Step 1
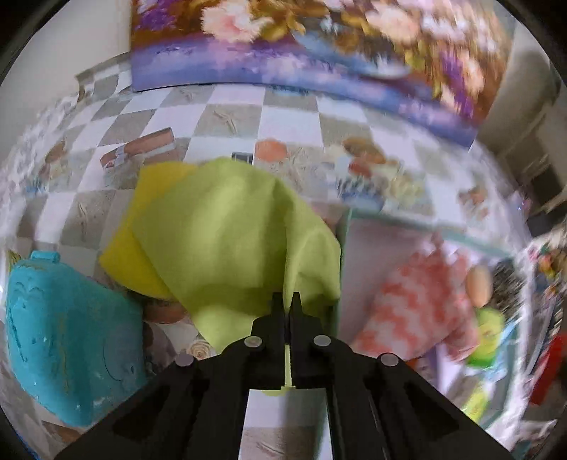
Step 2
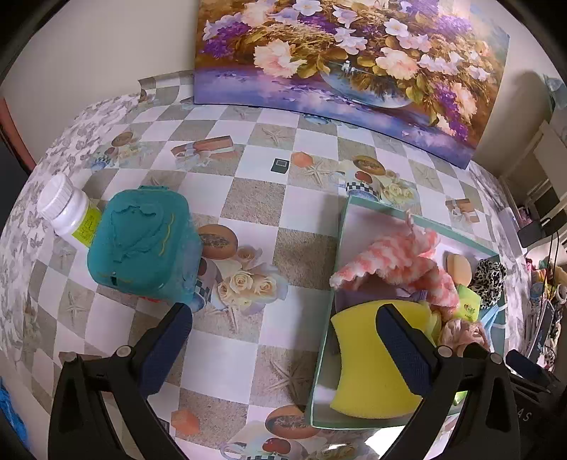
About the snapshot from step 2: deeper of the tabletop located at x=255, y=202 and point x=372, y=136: Point x=372, y=136
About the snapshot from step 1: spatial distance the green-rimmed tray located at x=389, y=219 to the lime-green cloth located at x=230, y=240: 0.121 m
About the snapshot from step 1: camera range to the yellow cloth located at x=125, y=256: 0.116 m
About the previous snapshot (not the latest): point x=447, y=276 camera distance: 0.108 m
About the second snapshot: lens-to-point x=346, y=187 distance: 0.271 m
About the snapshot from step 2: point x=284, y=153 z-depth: 0.287 m
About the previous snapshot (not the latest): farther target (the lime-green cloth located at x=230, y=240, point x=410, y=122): Point x=410, y=122
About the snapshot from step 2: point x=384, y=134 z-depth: 0.343 m
